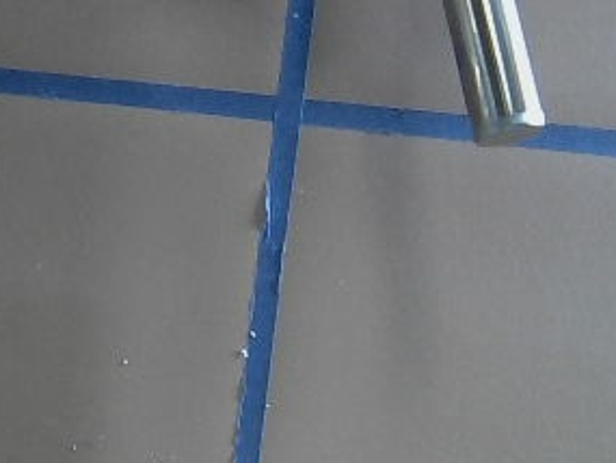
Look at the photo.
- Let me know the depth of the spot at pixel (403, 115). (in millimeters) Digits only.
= 399
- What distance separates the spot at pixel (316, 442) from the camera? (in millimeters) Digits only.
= 391
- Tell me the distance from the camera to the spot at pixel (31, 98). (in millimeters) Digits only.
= 385
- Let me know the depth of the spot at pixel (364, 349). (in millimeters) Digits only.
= 394
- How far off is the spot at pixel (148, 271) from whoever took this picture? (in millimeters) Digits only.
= 387
